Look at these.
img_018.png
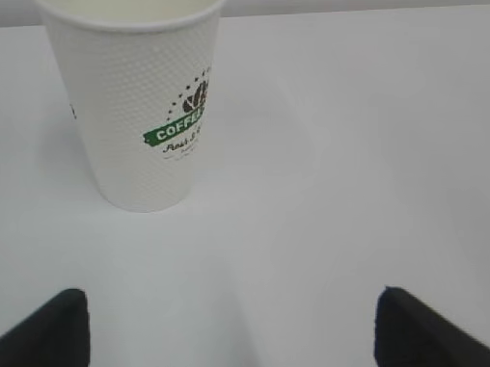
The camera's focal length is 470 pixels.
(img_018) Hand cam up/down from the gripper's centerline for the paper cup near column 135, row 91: up
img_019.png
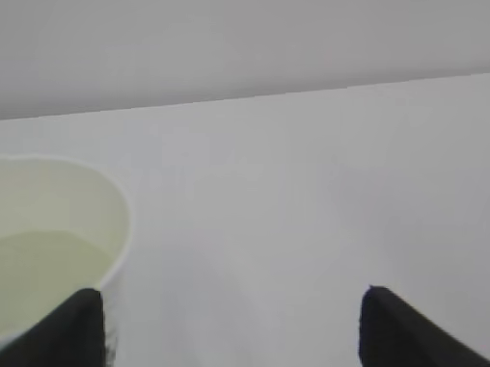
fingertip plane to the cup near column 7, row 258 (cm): 7.0
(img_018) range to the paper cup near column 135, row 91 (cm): 20.5
